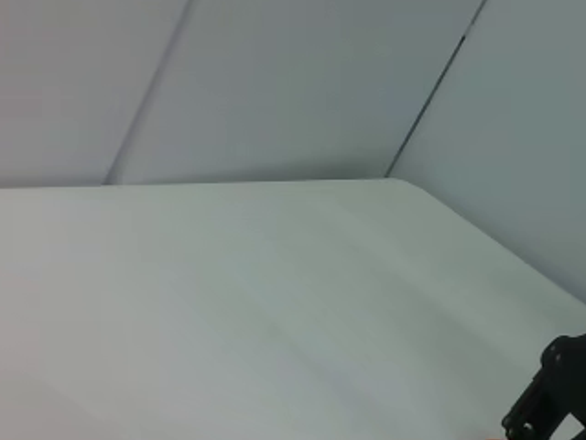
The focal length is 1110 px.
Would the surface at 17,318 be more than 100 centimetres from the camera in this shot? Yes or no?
no
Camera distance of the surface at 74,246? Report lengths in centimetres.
58.7
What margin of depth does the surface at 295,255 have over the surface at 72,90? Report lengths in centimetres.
11.1
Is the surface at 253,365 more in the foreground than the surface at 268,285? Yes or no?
yes
